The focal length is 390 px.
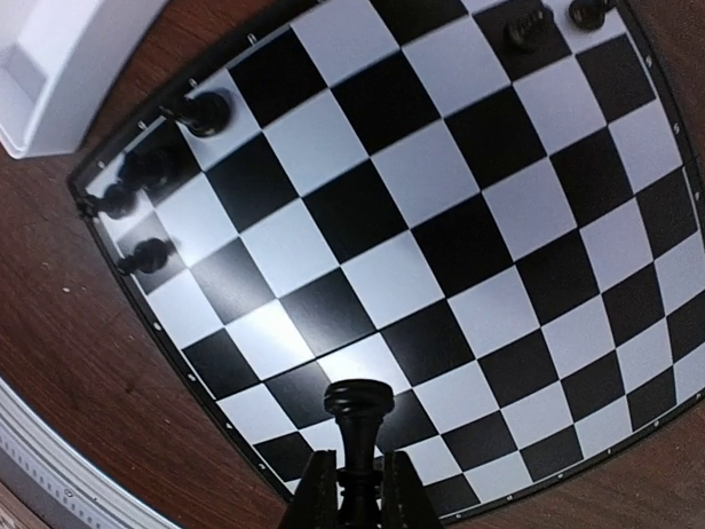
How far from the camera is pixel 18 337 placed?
22.2 centimetres

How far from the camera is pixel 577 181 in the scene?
0.445 feet

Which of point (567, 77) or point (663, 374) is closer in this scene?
point (567, 77)

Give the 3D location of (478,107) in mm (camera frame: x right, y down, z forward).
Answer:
(48, -59, 134)

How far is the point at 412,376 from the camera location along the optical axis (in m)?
0.167

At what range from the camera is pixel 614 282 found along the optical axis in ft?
0.473

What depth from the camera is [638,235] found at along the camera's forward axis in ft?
0.450

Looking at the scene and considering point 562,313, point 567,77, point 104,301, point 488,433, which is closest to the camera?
point 567,77

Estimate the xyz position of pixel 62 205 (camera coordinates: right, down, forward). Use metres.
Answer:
(-0.173, -0.035, 0.185)

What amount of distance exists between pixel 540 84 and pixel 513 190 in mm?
45

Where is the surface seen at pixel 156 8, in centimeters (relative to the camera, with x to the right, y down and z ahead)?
(-9.6, -12.5, 14.5)

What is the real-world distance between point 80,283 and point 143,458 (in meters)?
0.136

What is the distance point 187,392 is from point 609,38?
27.9 cm

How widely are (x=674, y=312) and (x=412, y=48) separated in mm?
171

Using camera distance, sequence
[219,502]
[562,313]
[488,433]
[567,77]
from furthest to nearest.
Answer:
[219,502]
[488,433]
[562,313]
[567,77]

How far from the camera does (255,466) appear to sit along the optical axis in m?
0.196

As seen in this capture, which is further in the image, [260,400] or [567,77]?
[260,400]

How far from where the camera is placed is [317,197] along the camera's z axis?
15.1cm

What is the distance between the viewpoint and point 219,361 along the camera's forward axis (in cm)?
17.8

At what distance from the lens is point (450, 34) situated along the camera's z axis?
12.7 cm

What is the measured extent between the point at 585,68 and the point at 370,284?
0.417ft

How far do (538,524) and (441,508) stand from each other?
92 millimetres
